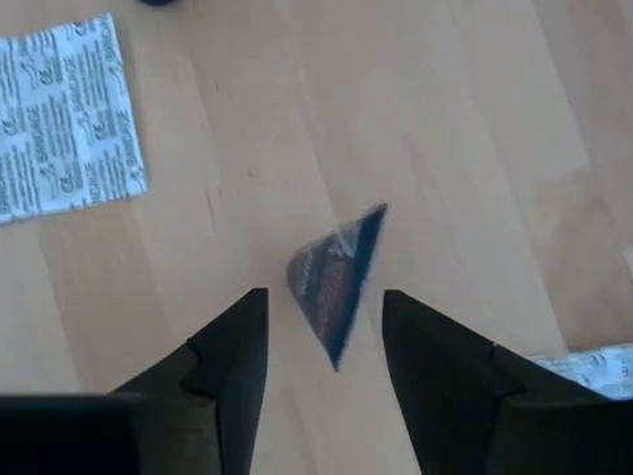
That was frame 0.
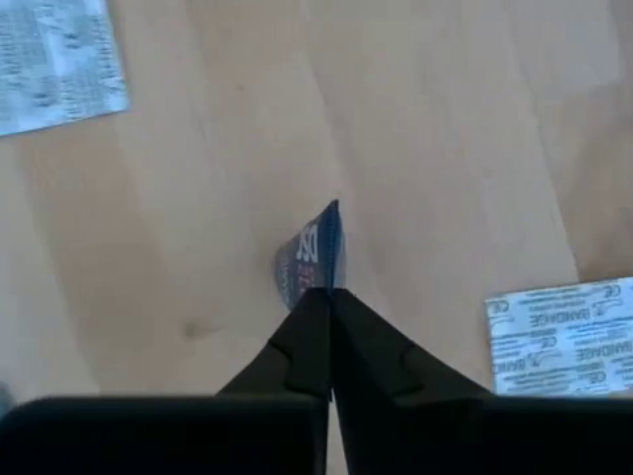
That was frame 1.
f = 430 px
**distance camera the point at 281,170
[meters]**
0.196 meters

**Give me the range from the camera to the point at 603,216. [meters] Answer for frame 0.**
0.235 meters

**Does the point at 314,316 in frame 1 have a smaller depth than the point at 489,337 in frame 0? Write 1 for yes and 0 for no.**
1

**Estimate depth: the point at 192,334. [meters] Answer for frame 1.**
0.197 meters

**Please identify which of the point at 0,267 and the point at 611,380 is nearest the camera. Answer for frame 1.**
the point at 0,267

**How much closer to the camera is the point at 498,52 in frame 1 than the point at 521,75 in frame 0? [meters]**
0.033 meters

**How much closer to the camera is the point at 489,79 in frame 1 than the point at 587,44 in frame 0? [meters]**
0.039 meters

